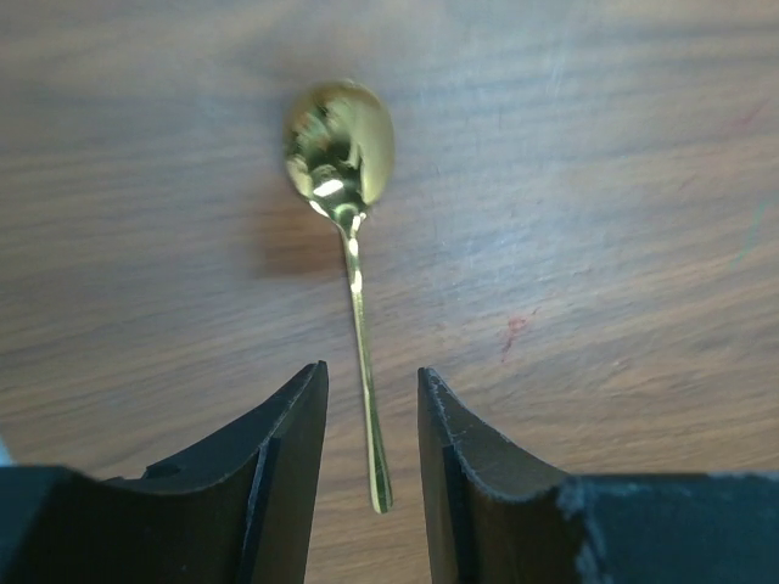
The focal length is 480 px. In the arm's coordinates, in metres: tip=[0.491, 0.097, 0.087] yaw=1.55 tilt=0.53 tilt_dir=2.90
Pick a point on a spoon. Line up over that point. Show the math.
Spoon: at (340, 145)
Spot straight below the gripper: (358, 307)
Offset right in the picture: about -0.006 m
Offset up in the picture: about 0.068 m
Picture right, in the arm's axes = (cos(yaw), sin(yaw)) = (cos(1.55), sin(1.55)) = (0.021, 1.000)
Picture up, in the arm's axes = (-sin(yaw), cos(yaw)) = (-1.000, 0.021)
Move = offset right * picture right + offset up * picture up = -0.006 * (0.021, 1.000) + 0.068 * (-1.000, 0.021) = (-0.068, -0.005) m
Target = tip + move = (0.491, 0.097) + (-0.068, -0.005) = (0.423, 0.092) m
Length of the move = sqrt((-0.068)^2 + (-0.005)^2) = 0.068 m
Lined up to begin with (within 0.02 m)? 0.068 >= 0.02, so no
